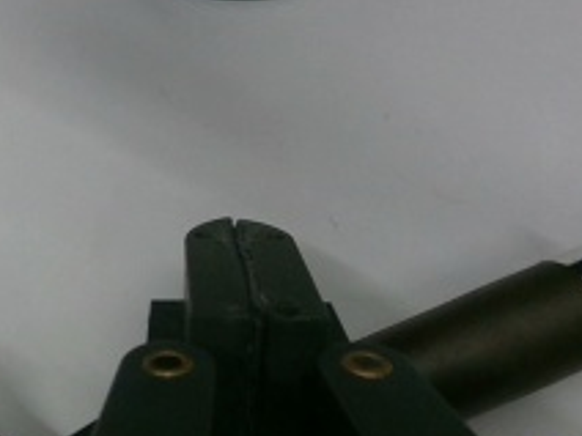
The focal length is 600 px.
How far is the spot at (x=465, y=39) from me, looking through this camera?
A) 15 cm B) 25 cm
A)
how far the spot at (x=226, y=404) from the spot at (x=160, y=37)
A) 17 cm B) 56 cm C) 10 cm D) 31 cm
C)
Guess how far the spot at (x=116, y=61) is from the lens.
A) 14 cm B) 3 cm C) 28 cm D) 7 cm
A)
